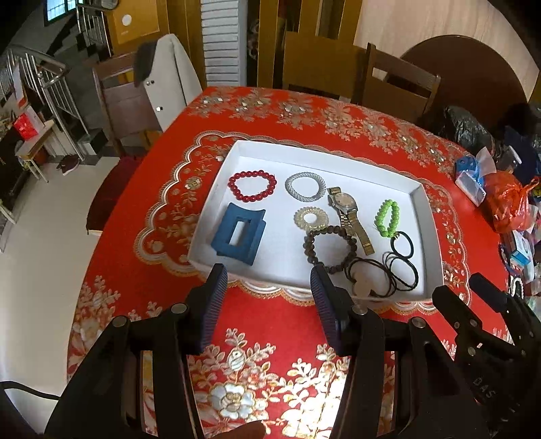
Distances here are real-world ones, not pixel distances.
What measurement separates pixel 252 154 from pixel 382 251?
25.2cm

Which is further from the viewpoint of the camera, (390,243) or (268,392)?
(390,243)

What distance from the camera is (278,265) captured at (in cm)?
24.7

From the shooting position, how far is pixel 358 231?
27.4 centimetres

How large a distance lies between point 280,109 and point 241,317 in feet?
1.412

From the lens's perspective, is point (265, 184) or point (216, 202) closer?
point (216, 202)

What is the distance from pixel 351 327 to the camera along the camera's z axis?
0.071 meters

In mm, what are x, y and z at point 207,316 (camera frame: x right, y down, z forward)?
(-25, 40, 77)

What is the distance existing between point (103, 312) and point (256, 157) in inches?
13.23

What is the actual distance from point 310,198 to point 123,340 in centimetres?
27.9

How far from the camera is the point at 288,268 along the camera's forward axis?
0.802ft

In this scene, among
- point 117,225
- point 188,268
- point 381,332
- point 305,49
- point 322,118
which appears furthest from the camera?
point 305,49

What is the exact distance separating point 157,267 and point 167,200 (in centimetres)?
10.6

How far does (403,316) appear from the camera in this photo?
21.6 centimetres

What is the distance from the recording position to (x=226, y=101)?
449mm

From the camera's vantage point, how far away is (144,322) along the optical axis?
71 millimetres

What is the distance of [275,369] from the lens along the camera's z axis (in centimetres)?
18.5

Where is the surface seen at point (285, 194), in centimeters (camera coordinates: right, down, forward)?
(2.6, -3.8, 30.0)

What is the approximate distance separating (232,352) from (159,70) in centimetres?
86.9

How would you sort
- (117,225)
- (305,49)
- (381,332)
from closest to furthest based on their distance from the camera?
1. (381,332)
2. (117,225)
3. (305,49)

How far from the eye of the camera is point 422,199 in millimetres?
292

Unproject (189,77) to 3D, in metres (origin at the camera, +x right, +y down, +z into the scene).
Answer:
(-0.303, -0.560, 0.627)
